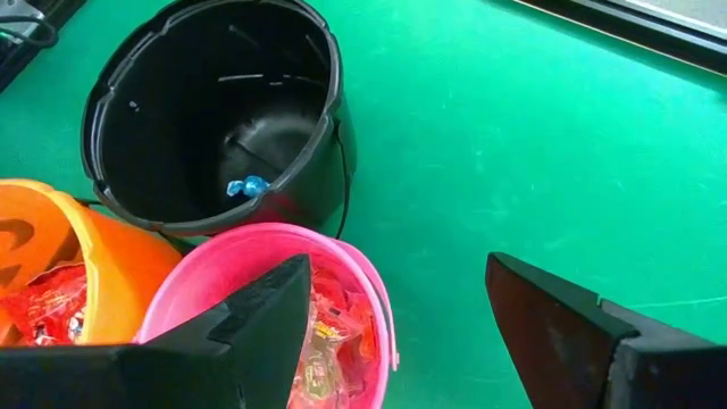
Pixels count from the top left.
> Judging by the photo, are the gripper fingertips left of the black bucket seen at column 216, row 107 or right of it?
right
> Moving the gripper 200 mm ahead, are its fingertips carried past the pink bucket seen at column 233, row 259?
yep
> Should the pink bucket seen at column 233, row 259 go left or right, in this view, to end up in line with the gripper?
right
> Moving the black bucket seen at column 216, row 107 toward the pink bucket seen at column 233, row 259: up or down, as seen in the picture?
down
